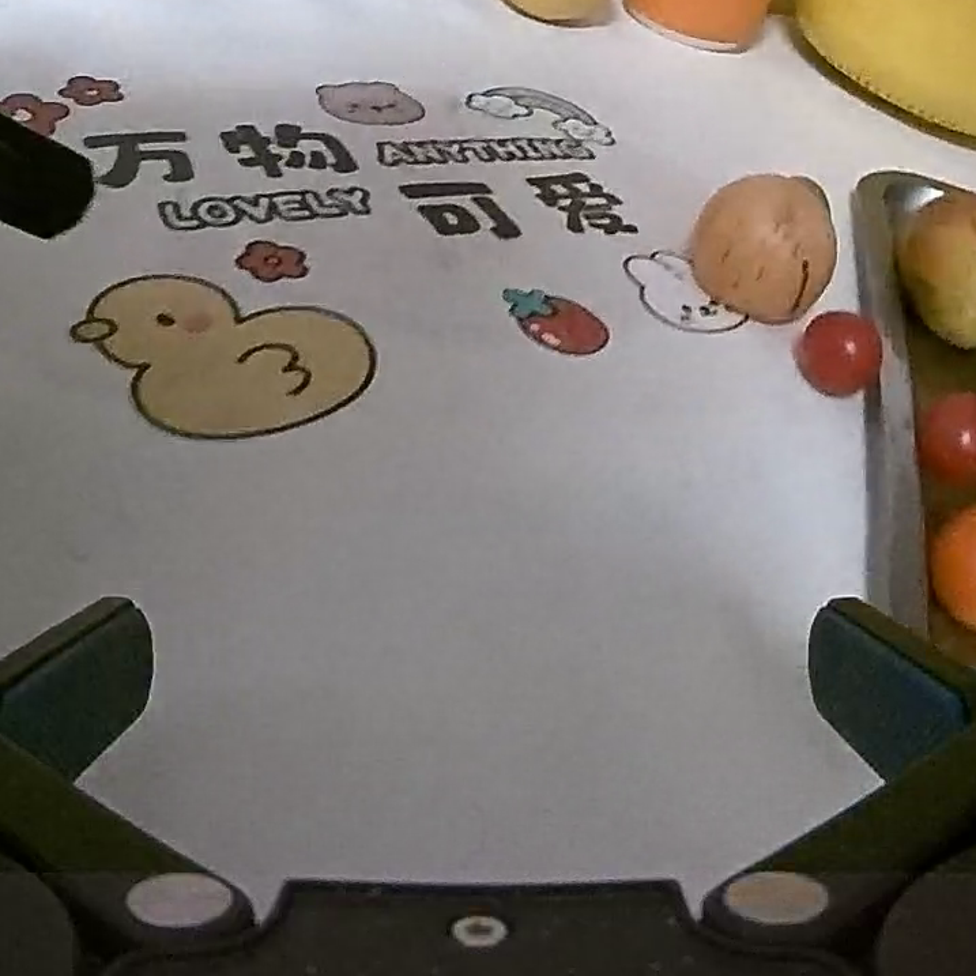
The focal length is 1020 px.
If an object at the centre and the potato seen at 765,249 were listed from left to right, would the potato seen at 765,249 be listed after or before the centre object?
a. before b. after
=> b
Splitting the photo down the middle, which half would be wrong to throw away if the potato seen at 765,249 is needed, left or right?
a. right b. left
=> a
